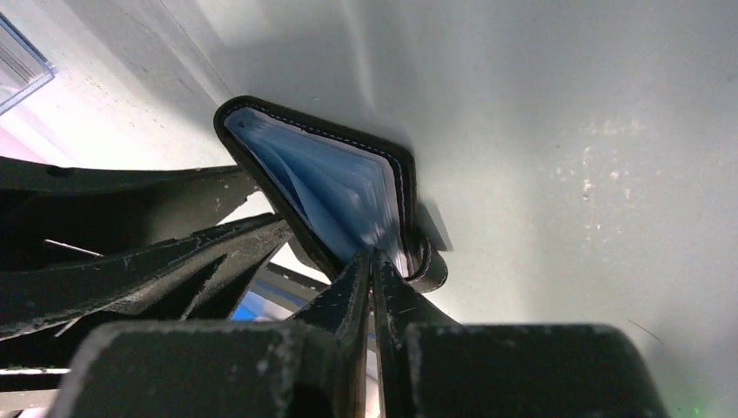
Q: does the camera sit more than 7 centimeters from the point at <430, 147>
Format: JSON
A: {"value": true}
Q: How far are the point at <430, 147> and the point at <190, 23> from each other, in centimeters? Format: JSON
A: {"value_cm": 9.2}
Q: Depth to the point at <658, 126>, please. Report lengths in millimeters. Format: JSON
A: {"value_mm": 73}
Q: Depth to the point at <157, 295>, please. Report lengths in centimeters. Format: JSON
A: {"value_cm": 14.0}
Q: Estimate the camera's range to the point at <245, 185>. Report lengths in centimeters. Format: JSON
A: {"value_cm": 18.7}
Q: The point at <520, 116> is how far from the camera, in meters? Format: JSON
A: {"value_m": 0.088}
